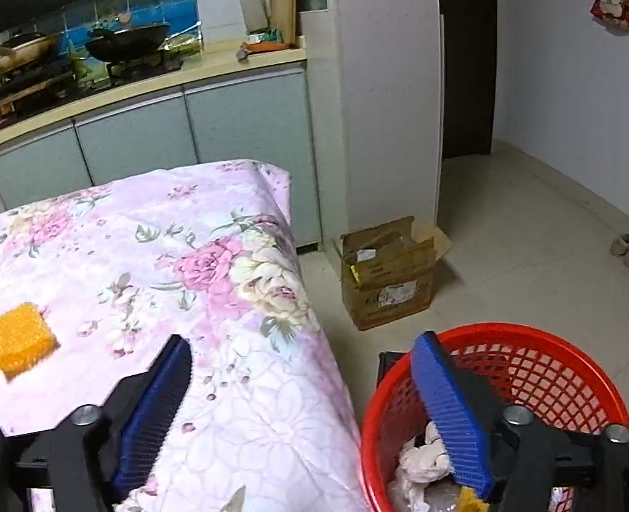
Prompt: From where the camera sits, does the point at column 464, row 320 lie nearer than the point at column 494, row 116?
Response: Yes.

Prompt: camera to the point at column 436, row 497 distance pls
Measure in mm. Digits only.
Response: 267

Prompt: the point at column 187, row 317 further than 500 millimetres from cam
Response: No.

